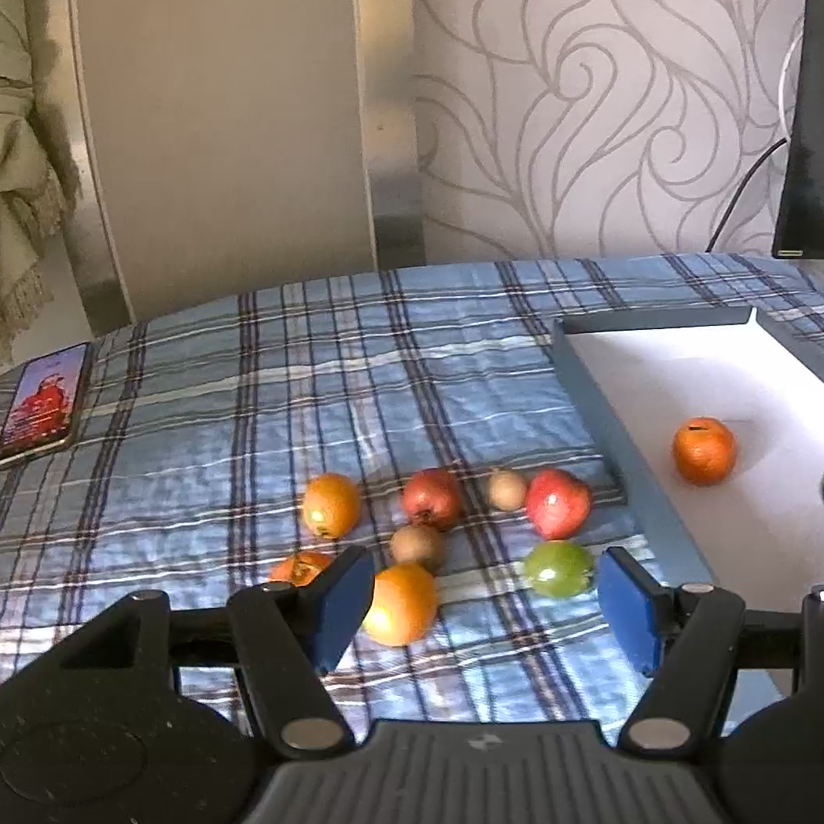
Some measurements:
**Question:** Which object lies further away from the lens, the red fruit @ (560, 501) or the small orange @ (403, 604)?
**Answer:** The red fruit

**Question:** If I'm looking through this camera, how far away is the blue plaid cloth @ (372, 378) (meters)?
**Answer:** 0.419 m

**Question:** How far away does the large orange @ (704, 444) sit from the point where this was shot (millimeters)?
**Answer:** 304 mm

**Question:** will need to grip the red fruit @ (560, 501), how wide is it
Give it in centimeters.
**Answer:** 3.2 cm

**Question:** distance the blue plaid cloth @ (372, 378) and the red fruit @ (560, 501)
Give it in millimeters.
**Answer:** 195 mm

